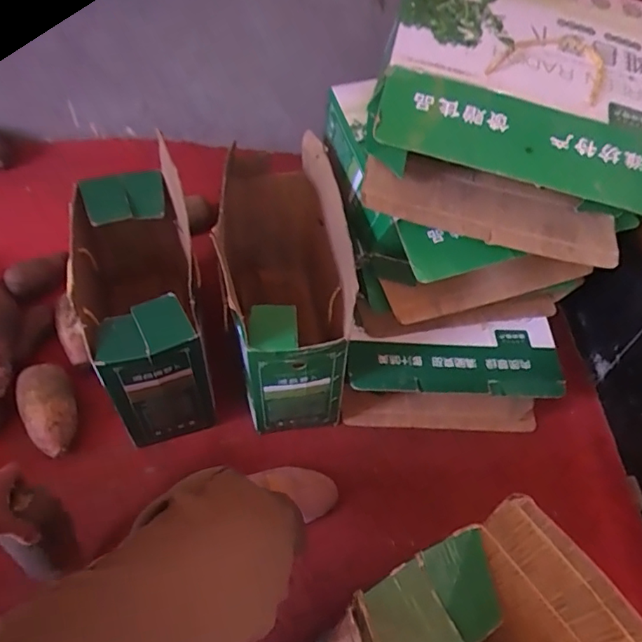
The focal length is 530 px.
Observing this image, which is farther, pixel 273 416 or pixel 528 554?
pixel 273 416

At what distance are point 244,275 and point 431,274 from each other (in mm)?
456

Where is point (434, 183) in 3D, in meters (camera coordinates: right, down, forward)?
(0.149, -0.180, 0.700)

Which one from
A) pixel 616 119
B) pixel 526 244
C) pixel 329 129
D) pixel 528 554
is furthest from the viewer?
pixel 329 129

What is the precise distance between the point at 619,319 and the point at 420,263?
1.436 ft

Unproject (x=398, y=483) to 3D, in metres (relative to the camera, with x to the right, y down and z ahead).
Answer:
(0.126, 0.265, 0.869)

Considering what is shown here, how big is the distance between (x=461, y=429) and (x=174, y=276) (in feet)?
1.894

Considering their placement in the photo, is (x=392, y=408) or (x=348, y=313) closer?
(x=348, y=313)

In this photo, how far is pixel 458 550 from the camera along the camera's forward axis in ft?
1.528

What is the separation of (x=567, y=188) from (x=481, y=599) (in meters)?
0.435

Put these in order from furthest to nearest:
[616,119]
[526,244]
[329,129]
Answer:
[329,129] → [526,244] → [616,119]

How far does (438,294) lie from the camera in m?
0.814

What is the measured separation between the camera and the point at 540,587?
432mm

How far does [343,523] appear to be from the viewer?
0.823 m

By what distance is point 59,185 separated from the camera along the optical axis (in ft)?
3.350

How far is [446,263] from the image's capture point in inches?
26.82

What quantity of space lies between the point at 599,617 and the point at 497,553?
99mm

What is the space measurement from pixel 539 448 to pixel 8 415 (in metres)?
0.837

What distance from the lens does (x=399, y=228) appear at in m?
0.690

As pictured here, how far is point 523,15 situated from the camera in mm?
639

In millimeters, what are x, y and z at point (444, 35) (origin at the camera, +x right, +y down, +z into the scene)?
(140, -324, 607)

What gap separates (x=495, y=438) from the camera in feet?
2.979
